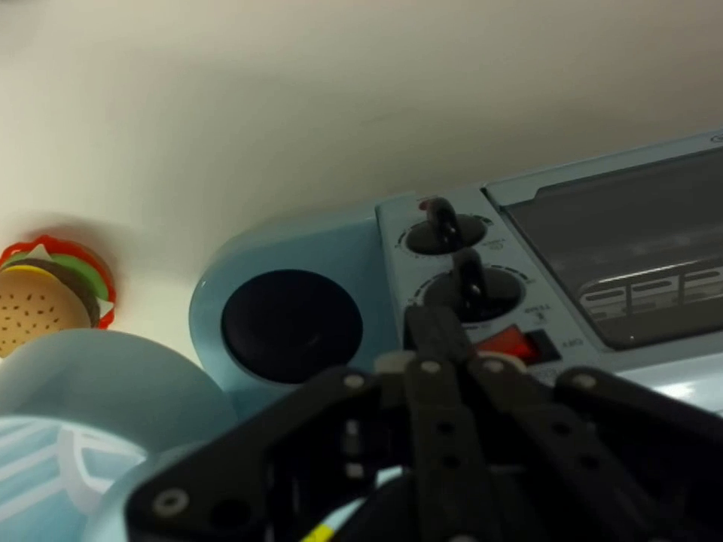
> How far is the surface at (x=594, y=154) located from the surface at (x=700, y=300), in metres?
0.177 m
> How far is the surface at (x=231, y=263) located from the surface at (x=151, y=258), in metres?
0.069 m
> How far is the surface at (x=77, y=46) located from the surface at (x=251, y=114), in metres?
0.099 m
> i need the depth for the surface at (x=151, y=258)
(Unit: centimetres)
35.2 cm
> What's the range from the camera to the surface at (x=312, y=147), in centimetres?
32.4 cm
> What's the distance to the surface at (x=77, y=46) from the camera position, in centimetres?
29.1 cm
